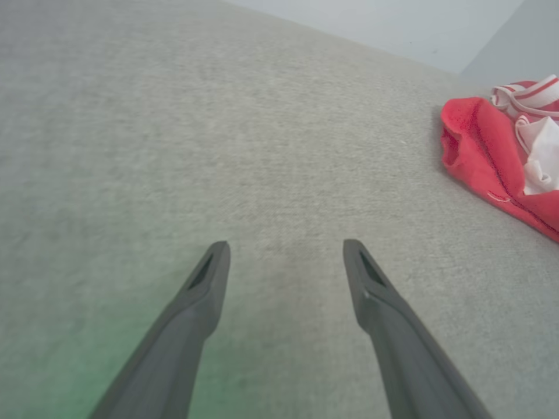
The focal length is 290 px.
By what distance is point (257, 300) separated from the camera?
0.116m

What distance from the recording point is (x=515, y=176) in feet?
0.688

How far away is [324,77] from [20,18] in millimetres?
194

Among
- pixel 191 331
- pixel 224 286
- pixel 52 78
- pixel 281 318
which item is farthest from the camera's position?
pixel 52 78

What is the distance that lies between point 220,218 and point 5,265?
77 millimetres

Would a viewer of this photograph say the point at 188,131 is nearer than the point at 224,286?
No

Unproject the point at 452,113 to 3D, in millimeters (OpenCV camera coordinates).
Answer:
(148, -82, 240)

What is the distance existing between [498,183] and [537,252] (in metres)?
0.058

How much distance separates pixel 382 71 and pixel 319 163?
16.4 centimetres

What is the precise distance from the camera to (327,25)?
1.621 ft

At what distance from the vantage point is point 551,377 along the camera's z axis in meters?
0.146

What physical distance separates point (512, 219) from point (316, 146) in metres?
0.160

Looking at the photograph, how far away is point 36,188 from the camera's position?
0.372 feet

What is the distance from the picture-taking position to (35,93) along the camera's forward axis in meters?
0.137

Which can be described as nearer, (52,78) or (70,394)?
(70,394)

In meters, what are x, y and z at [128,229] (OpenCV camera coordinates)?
(-0.060, 0.008, 0.115)

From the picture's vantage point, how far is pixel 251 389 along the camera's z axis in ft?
0.328

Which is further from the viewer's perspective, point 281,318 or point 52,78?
point 52,78

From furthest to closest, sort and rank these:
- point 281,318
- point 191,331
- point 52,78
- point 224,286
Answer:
point 52,78 > point 281,318 > point 224,286 > point 191,331

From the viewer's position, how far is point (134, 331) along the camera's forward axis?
0.098 metres

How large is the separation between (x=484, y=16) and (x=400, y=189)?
589 mm

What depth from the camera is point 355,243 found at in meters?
0.100

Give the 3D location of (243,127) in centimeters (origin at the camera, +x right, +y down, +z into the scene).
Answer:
(-2.0, -4.6, 16.4)
